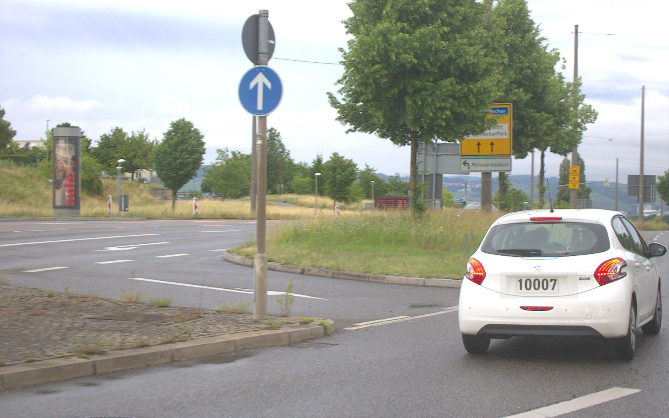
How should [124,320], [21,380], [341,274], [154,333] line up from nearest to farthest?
[21,380] → [154,333] → [124,320] → [341,274]

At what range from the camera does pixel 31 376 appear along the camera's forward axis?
9.79m

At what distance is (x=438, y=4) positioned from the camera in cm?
3412

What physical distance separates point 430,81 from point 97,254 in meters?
11.4

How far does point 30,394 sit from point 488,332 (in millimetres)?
4135

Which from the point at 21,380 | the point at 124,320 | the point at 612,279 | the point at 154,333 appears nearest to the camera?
the point at 21,380

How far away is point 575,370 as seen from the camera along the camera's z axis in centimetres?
1100

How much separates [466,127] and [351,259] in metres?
9.88

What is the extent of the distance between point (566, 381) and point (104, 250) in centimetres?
2064

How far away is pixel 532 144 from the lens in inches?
1913

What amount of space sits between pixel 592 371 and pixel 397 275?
468 inches

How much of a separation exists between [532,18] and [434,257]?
24957 mm

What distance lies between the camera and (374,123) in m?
36.5

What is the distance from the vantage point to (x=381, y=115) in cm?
3647

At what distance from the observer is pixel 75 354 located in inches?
429

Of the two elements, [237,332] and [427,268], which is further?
[427,268]

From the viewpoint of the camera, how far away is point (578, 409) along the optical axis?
8985 millimetres

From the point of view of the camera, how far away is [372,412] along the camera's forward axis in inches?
344

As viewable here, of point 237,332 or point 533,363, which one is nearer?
point 533,363

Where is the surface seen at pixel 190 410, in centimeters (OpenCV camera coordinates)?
(-106, 152, 888)

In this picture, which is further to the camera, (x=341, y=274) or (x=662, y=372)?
(x=341, y=274)

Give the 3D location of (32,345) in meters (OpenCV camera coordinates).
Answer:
(-2.86, 1.33, 11.39)

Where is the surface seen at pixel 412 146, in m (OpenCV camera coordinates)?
(2.52, -1.82, 37.53)
